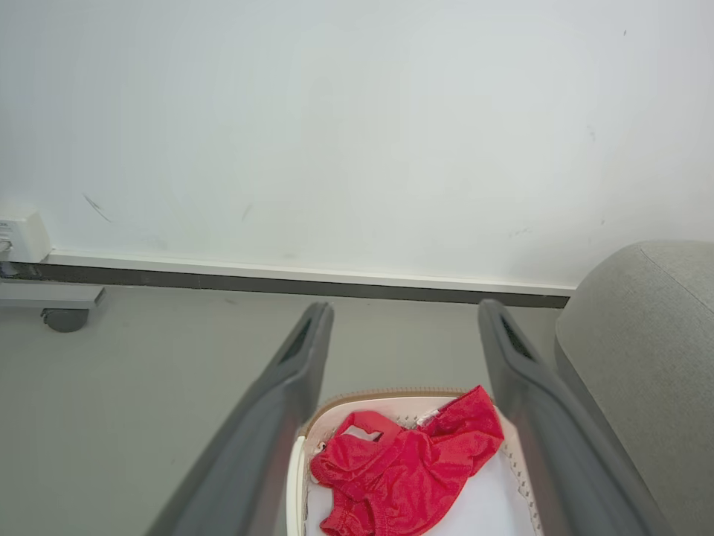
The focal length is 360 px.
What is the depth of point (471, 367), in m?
0.745
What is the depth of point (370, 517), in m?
0.422
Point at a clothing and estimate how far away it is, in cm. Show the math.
Pixel: (394, 477)
Opposite edges: (326, 486), (496, 450)
Size in the image = √((496 − 326)² + (486 − 450)²) = 174 px
Physical size ≈ 22.6 cm
Distance = focal length × physical size ÷ size in the image = 360 × 22.6 ÷ 174 = 46.8 cm
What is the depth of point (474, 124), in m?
0.654
